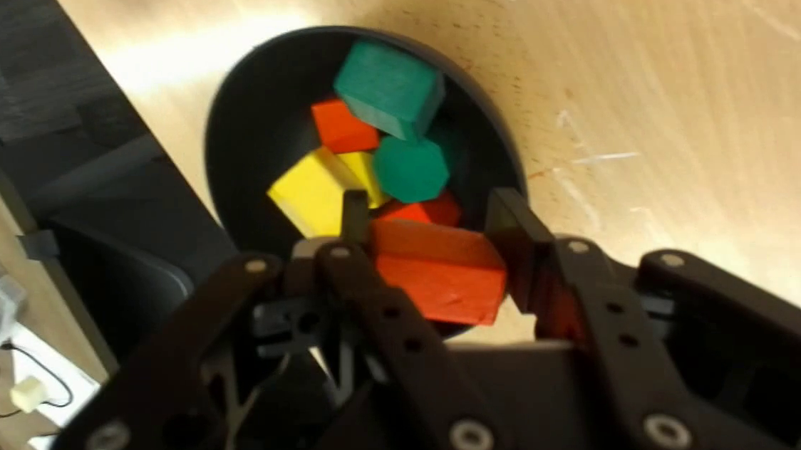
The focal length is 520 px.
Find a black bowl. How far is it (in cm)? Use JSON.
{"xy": [261, 132], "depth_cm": 28.4}
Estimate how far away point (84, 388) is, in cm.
102.7
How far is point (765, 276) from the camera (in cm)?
25.2
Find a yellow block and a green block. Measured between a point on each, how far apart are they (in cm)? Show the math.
Yellow block: pixel (308, 189), depth ≈ 25.8 cm
Green block: pixel (388, 86), depth ≈ 22.2 cm
Offset in the image plane ≈ 5.6 cm
Depth offset = 25.8 - 22.2 = 3.6 cm
Total distance = sqrt(offset in the image plane^2 + depth offset^2) = sqrt(5.6^2 + 3.6^2) = 6.7 cm
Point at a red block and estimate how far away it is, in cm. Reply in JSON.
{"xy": [349, 136], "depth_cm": 27.3}
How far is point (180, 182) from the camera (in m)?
1.537
